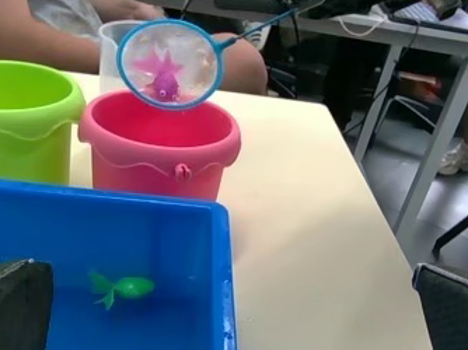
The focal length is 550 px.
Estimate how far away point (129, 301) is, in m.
0.35
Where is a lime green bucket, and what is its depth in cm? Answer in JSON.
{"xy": [0, 115], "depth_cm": 37.8}
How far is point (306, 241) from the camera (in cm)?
46.3
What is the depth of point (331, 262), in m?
0.44
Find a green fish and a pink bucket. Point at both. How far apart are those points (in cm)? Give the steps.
Green fish: at (128, 287), depth ≈ 34.2 cm
Pink bucket: at (150, 150), depth ≈ 37.1 cm
Offset across the image ≈ 9.0 cm
Depth offset = 37.1 − 34.2 = 2.9 cm
Straight-line distance = √(offset across the image² + depth offset²) = √(9.0² + 2.9²) = 9.5 cm
